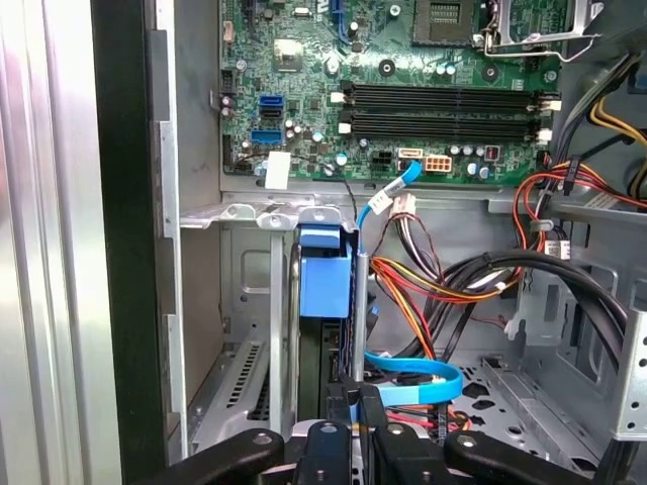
front-most of the spot at pixel (619,235), the spot at pixel (394,65): spot at pixel (619,235)
the spot at pixel (106,97) camera depth (inches): 5.7
closer one (the spot at pixel (319,133), the spot at pixel (282,376)): spot at pixel (282,376)
the spot at pixel (333,331) camera depth (inches): 7.2
measured depth of the spot at pixel (389,448) (inches): 4.0
